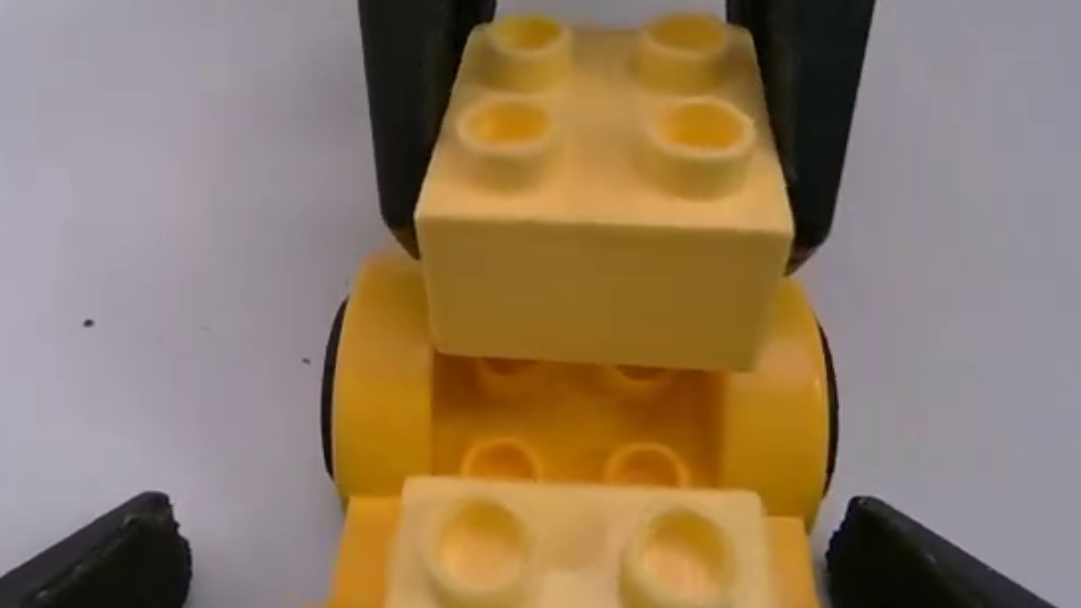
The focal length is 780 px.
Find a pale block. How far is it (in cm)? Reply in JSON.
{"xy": [605, 301], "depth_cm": 7.4}
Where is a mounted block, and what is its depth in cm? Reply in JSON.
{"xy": [573, 569], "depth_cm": 6.5}
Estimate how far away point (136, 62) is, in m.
0.189
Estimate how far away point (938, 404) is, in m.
0.119
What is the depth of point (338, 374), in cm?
9.3
